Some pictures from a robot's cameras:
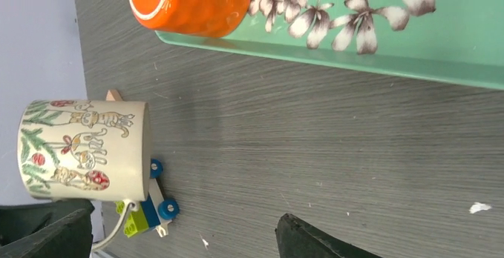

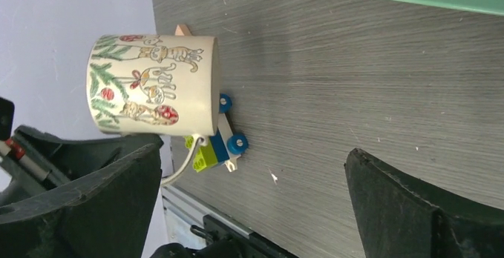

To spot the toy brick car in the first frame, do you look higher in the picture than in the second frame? no
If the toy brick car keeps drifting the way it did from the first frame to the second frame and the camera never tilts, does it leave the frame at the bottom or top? top
